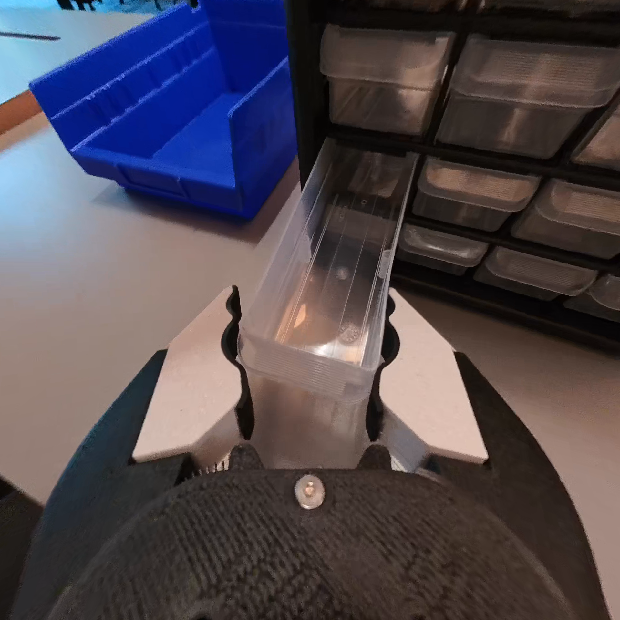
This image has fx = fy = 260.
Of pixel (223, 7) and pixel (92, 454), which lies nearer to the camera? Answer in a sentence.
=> Of pixel (223, 7) and pixel (92, 454), the shallower in depth is pixel (92, 454).
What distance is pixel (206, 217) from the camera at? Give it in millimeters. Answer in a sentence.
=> From where the picture was taken, pixel (206, 217) is about 286 millimetres away.
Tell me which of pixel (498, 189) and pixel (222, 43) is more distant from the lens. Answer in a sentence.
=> From the camera's viewpoint, the farther of pixel (498, 189) and pixel (222, 43) is pixel (222, 43).
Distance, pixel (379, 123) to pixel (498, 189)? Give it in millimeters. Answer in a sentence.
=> The 3D distance between pixel (379, 123) and pixel (498, 189) comes to 71 millimetres.
